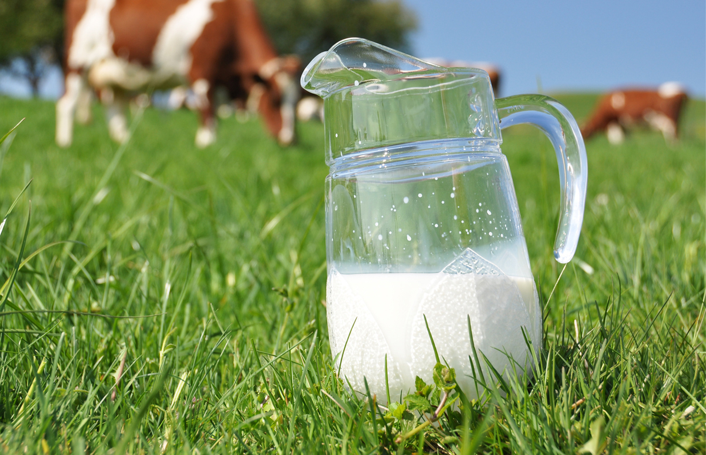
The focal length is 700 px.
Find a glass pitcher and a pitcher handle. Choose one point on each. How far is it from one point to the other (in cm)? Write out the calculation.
Glass pitcher: pixel (428, 219), depth ≈ 42.5 cm
Pitcher handle: pixel (565, 158), depth ≈ 46.2 cm
Gap across the image ≈ 10.3 cm
Depth gap = 46.2 − 42.5 = 3.7 cm
Distance = √(gap across the image² + depth gap²) = √(10.3² + 3.7²) = 10.9 cm
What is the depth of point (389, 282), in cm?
42.3
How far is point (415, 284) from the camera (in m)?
0.419
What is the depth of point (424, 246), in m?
0.424
